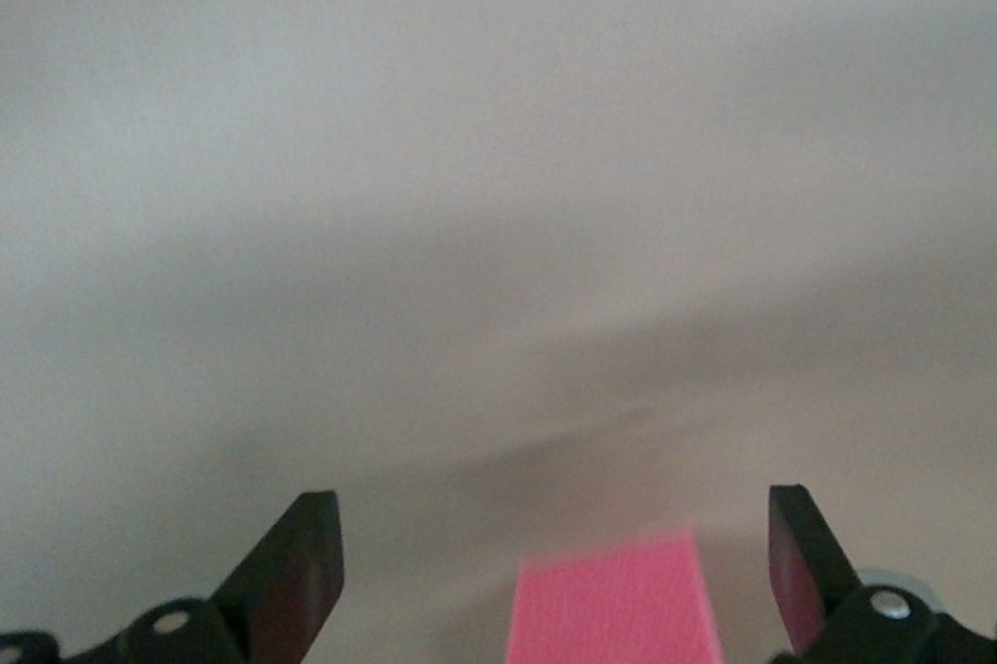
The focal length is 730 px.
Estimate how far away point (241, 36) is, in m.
0.205
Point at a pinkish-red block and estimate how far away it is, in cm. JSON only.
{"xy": [621, 614], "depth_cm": 18.4}
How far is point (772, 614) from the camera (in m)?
0.254
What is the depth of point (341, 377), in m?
0.231
